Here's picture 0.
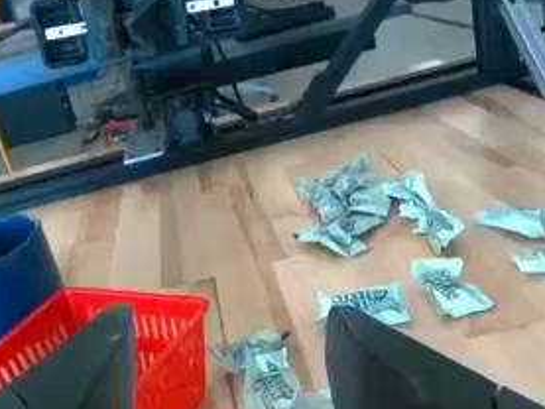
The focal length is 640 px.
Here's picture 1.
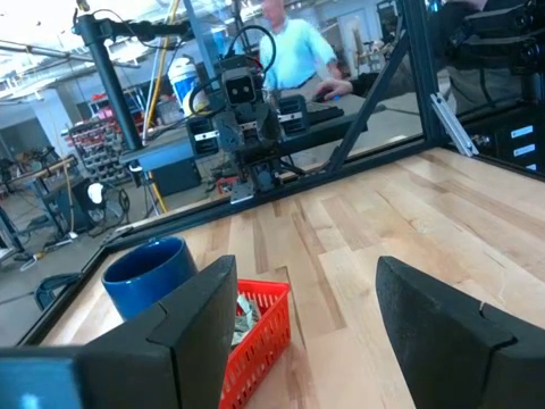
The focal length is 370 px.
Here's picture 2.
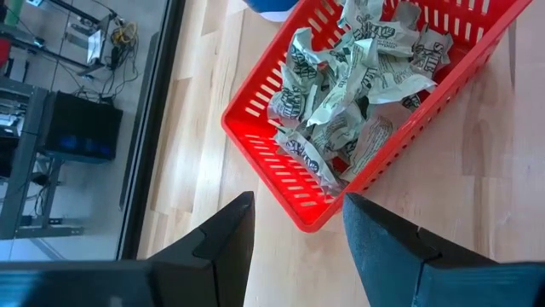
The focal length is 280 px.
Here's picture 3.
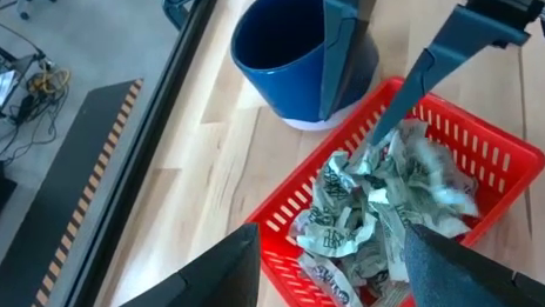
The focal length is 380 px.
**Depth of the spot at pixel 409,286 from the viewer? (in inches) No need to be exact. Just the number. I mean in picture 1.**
3

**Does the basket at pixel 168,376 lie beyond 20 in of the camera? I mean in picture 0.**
no

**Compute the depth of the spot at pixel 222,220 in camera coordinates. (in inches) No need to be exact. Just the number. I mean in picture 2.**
3

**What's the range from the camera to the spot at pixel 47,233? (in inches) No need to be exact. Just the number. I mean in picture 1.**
137

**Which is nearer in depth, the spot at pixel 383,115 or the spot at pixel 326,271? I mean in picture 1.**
spot at pixel 326,271

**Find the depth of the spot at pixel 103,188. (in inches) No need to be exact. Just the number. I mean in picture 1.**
132

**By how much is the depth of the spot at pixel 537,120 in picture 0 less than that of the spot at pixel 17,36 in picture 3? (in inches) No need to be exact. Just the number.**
97

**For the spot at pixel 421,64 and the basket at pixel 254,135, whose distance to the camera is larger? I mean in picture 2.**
basket at pixel 254,135

